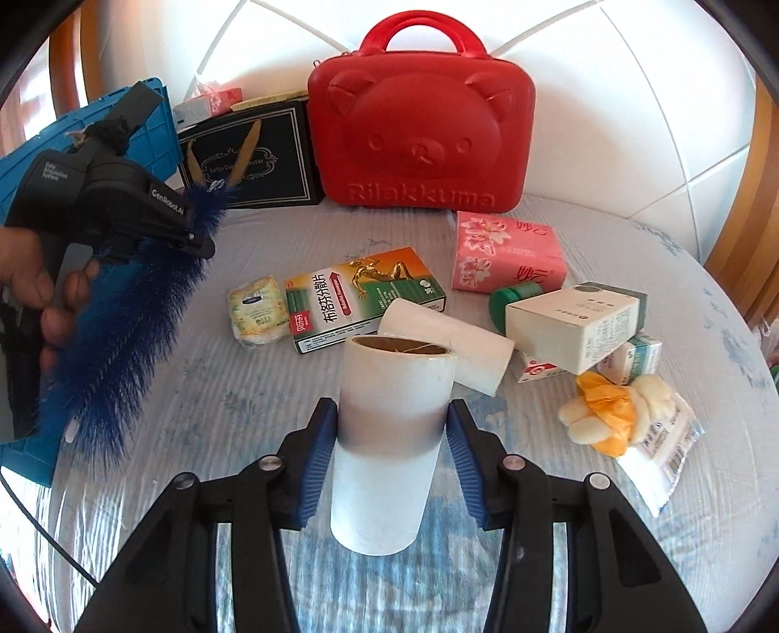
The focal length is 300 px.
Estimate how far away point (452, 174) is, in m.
0.34
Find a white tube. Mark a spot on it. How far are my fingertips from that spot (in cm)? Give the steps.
Where the fingertips would meet: at (392, 411), depth: about 12.9 cm
White tube: at (482, 352), depth: about 20.6 cm
Forward = object depth - fingertip depth = 20.6 - 12.9 = 7.7 cm
Right of the fingertips: about 6.5 cm
Down from the fingertips: about -2.0 cm
Total distance = sqrt(forward^2 + right^2 + down^2) = sqrt(7.7^2 + 6.5^2 + (-2.0)^2) = 10.3 cm
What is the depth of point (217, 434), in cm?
21.0
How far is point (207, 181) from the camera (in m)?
0.41
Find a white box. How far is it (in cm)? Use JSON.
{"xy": [572, 328], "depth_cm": 17.1}
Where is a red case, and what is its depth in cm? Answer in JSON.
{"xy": [409, 128], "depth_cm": 29.7}
